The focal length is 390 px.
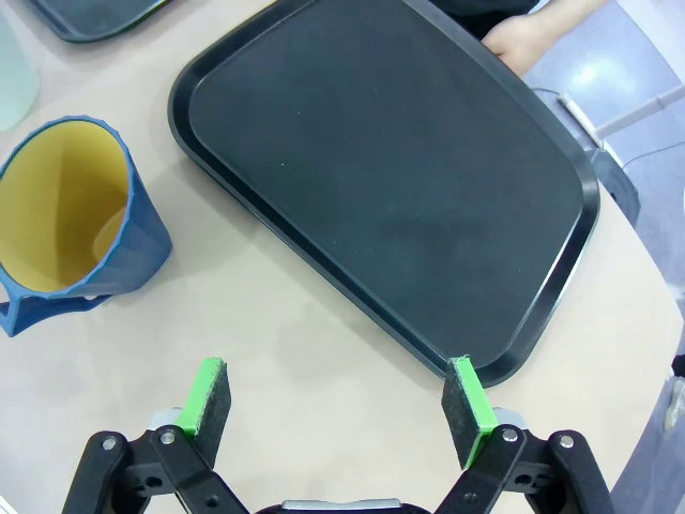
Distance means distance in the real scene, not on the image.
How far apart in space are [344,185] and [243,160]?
0.242 ft

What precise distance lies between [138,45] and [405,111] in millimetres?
229

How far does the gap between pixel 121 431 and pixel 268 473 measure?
10.9 centimetres

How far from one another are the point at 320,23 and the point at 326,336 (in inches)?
10.03

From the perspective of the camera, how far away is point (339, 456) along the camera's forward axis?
0.844 feet

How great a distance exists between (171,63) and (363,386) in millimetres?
287

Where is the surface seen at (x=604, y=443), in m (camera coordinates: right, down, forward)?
(0.278, 0.189, 0.315)

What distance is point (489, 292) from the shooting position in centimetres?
29.1

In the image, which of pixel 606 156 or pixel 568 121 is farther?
pixel 568 121

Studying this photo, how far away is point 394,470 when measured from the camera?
26.5 centimetres

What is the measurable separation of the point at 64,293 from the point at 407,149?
9.79 inches

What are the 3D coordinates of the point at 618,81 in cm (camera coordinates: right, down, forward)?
(152.2, -102.0, 158.2)

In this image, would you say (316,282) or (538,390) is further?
(538,390)

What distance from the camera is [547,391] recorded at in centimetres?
30.1

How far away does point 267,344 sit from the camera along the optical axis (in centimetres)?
25.4

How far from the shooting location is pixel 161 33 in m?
0.256

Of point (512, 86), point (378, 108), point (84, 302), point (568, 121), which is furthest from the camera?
point (568, 121)

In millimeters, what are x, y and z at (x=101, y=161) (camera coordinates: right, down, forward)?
(-122, -53, 165)

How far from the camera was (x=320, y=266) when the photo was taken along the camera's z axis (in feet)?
0.820

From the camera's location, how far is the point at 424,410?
27.4 centimetres

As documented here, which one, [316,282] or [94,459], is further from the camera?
[316,282]

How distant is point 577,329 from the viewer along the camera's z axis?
0.314 m

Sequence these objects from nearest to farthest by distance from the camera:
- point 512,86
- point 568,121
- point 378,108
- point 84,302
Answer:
1. point 84,302
2. point 378,108
3. point 512,86
4. point 568,121
